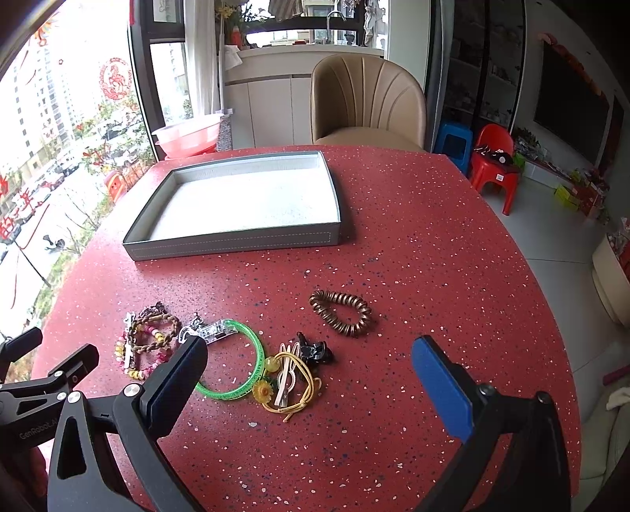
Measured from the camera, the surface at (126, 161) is 88 cm away.
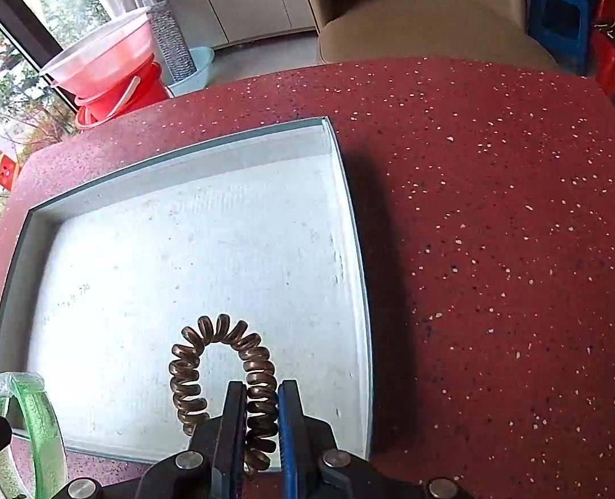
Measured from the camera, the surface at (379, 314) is 19 cm away.
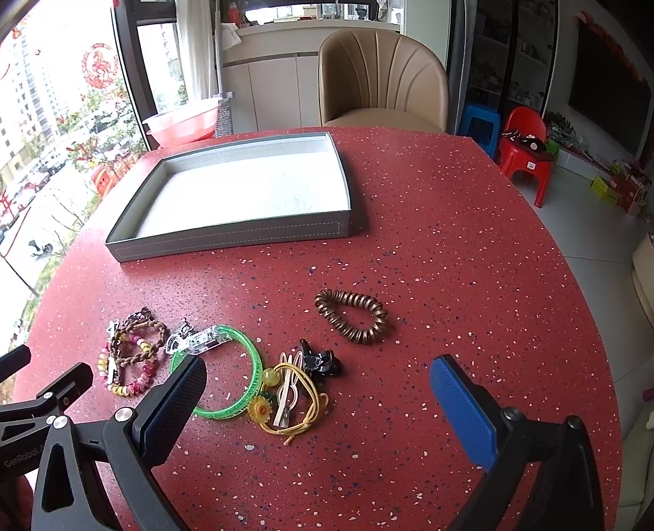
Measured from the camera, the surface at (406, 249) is 27 cm away.
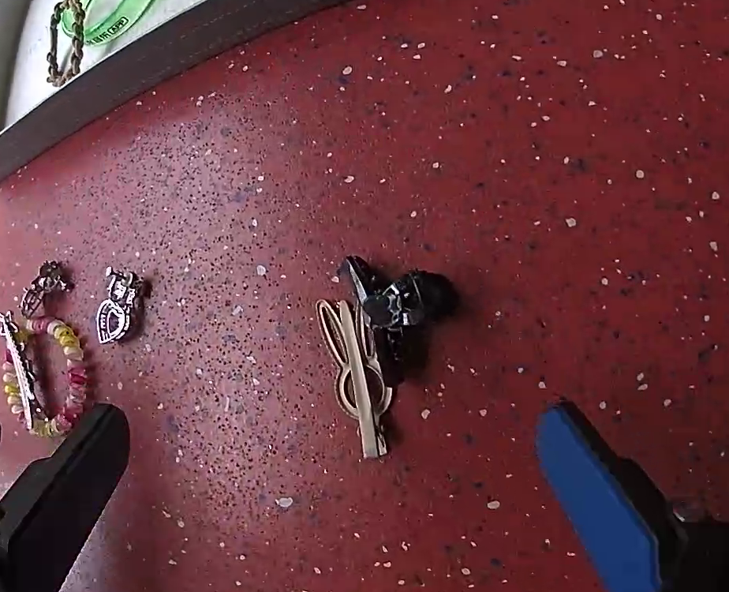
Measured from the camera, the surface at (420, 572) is 15 cm away.
